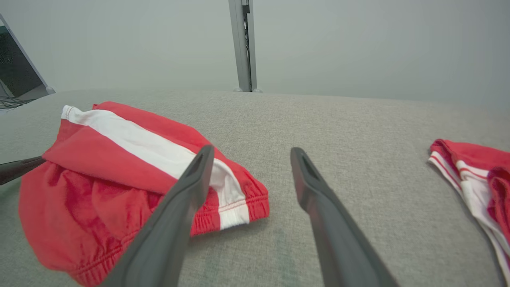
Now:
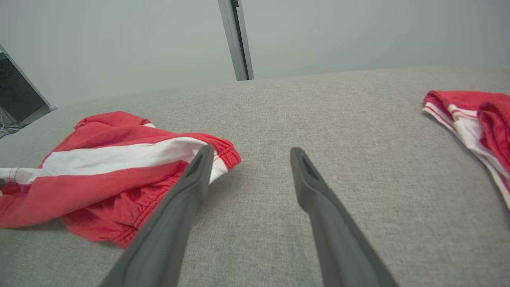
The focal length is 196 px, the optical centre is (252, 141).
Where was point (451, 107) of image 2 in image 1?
[459, 163]
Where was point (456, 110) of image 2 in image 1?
[465, 168]
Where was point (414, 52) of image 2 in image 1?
[423, 83]
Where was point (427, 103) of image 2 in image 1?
[433, 152]
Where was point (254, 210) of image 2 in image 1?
[227, 260]
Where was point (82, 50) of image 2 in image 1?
[85, 36]
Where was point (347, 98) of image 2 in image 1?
[349, 132]
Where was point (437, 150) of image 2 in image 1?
[439, 211]
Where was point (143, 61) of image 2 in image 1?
[146, 55]
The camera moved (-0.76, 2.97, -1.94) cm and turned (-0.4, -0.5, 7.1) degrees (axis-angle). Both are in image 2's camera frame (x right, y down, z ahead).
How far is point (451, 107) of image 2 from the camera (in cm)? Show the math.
Same point in image 1: (459, 163)
Lens distortion: too large to triangulate
Depth by eye ~ 18.8 cm
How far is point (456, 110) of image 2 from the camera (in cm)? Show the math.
Same point in image 1: (465, 168)
Lens distortion: too large to triangulate
Depth by eye ~ 18.3 cm
